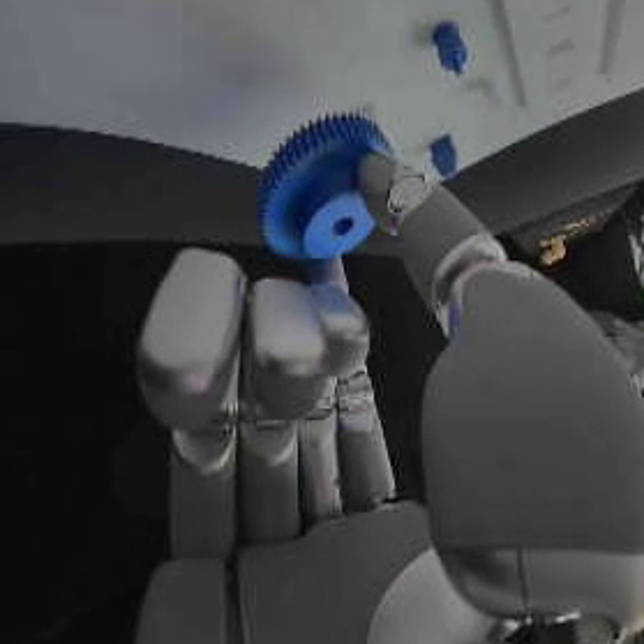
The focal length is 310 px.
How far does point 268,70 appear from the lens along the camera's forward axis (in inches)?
5.06

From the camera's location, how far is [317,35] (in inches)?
4.55

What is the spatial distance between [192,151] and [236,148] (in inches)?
1.04

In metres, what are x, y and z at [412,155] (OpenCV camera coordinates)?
(0.069, -0.109, 0.230)

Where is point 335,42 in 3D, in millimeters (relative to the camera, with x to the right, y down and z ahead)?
(1, -101, 121)

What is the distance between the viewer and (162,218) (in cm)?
23.1

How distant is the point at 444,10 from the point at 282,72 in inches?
3.08

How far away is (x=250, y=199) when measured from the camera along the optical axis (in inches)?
9.79

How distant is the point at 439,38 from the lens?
0.380ft

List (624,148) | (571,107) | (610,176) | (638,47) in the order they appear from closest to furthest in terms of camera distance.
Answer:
(638,47), (571,107), (624,148), (610,176)

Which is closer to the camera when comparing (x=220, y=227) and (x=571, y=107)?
(x=571, y=107)

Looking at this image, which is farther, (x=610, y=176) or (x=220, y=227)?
(x=610, y=176)

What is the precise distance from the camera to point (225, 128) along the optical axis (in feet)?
0.515

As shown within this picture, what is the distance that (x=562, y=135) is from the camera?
0.223 metres

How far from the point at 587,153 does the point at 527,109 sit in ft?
0.618

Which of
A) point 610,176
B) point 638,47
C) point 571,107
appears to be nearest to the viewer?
point 638,47

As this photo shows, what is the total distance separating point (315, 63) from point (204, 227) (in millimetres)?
171

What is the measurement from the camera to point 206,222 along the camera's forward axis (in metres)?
0.260

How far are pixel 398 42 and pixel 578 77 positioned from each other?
0.450 feet

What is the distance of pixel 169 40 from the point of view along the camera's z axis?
99mm

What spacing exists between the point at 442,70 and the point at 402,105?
3.2 cm

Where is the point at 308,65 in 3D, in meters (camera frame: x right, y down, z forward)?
(-0.011, -0.097, 0.130)

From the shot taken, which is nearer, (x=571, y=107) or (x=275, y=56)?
(x=275, y=56)
